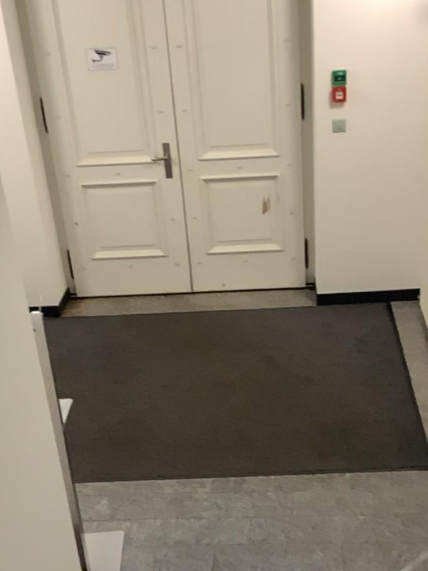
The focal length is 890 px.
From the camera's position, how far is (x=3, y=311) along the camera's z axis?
9.51ft

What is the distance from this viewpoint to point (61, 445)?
364 centimetres

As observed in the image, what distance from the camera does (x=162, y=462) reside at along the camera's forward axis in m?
4.83

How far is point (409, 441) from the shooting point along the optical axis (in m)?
4.82

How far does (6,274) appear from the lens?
2.97m

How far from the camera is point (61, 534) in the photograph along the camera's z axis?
3.47 metres
